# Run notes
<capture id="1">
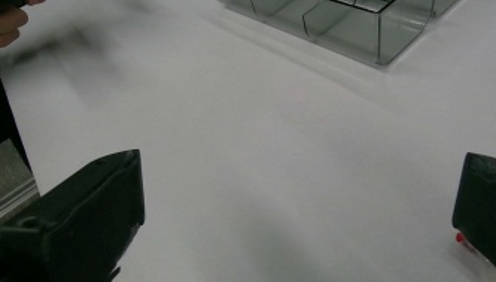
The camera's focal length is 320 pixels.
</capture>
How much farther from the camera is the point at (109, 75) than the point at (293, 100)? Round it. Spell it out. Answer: Nine centimetres
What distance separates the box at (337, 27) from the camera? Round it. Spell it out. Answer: Twenty centimetres
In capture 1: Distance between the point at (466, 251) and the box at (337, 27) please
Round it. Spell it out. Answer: Fourteen centimetres
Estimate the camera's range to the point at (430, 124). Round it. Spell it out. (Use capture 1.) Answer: Seventeen centimetres
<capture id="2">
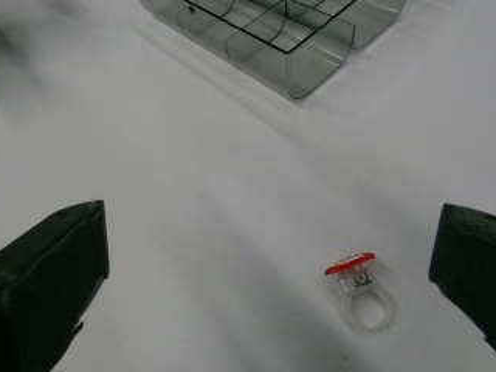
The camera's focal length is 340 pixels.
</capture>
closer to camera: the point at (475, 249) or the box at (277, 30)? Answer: The point at (475, 249)
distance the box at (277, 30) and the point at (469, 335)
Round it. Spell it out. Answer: Twenty-three centimetres
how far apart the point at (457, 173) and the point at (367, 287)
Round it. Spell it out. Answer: Eight centimetres
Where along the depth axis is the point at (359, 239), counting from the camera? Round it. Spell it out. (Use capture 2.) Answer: Seventeen centimetres
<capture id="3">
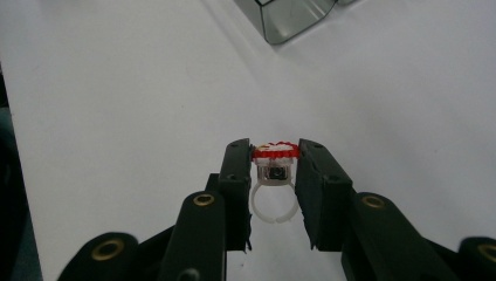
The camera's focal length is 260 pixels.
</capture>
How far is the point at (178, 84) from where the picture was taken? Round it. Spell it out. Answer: Twenty centimetres
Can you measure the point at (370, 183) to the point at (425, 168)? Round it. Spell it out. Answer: Three centimetres
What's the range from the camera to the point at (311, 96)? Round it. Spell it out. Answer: Eighteen centimetres
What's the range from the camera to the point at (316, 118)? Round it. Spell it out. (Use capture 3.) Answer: Seventeen centimetres
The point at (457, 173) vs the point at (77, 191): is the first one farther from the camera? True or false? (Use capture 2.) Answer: False
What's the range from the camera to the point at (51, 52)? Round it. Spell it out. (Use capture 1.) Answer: Thirty-six centimetres
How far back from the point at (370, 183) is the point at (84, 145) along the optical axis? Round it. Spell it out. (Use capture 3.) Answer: Four centimetres
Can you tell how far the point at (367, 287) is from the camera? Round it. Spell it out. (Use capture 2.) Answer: Sixteen centimetres
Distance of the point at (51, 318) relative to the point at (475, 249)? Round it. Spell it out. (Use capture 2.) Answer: Nine centimetres
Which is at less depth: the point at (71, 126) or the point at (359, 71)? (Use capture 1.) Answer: The point at (359, 71)
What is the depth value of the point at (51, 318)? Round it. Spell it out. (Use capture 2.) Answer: Six centimetres
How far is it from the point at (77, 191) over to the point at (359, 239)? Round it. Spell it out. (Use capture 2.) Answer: Eighteen centimetres
